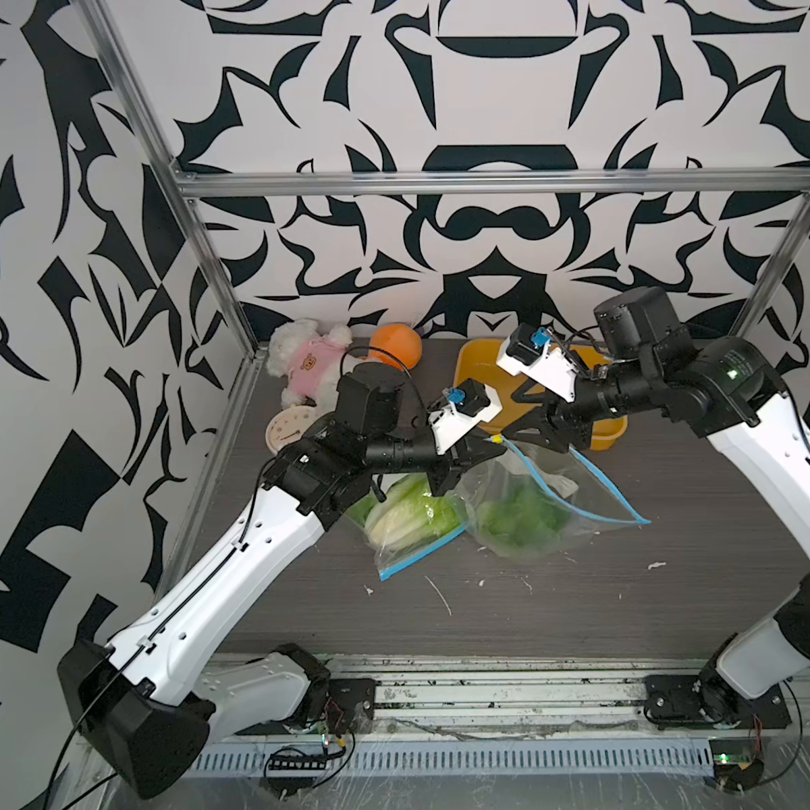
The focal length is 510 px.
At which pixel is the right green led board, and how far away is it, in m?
(734, 761), 0.713 m
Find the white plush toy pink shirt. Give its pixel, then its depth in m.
(300, 352), 1.088 m
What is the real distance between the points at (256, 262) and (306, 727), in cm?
86.7
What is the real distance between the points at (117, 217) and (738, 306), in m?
1.26
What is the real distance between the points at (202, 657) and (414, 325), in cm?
85.6
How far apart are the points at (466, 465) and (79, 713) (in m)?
0.39
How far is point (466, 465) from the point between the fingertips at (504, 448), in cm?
9.5
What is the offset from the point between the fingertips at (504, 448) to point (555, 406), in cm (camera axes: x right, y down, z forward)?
4.8, -5.7, -10.5
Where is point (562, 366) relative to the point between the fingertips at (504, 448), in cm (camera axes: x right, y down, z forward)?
5.2, -9.8, -12.3
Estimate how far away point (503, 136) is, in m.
0.91
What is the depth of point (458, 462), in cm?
57.1
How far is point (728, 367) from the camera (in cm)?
43.8
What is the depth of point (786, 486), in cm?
43.0
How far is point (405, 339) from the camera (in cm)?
113.5
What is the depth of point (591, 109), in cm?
87.3
